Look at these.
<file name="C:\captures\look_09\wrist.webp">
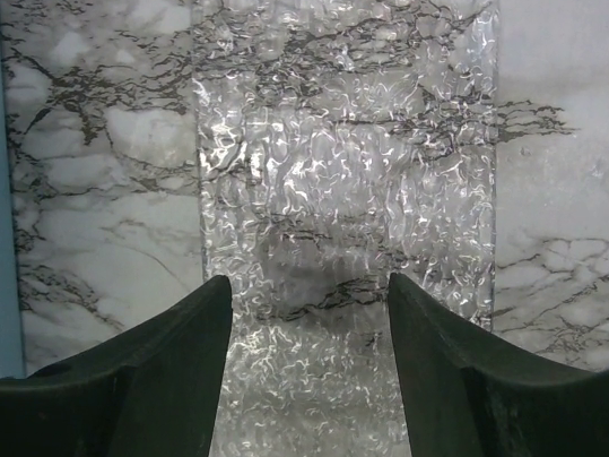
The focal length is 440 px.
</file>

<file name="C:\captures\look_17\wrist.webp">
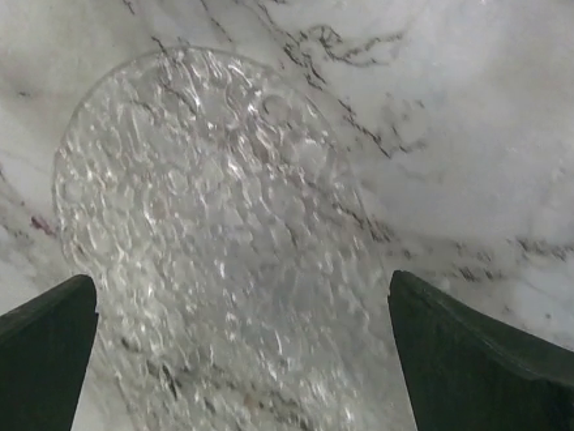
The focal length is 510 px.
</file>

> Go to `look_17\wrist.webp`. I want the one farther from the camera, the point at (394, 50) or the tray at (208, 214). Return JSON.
{"value": "tray at (208, 214)"}
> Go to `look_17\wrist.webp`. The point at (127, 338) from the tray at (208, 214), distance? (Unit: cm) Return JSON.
{"value_cm": 6.5}
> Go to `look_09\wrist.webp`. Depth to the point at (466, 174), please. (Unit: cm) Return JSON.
{"value_cm": 17.2}
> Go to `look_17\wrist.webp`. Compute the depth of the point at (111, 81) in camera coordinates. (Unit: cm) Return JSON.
{"value_cm": 17.7}
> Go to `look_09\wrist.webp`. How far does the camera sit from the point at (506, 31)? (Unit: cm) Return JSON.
{"value_cm": 16.4}
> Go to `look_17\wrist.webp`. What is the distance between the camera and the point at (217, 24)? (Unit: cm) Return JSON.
{"value_cm": 16.3}
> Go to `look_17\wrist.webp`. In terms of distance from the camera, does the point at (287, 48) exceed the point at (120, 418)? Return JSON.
{"value": false}
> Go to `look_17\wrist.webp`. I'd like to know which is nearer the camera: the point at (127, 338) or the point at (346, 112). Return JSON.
{"value": "point at (346, 112)"}
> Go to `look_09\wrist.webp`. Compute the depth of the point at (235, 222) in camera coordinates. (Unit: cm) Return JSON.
{"value_cm": 18.4}
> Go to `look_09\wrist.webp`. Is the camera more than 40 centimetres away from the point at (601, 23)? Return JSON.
{"value": false}
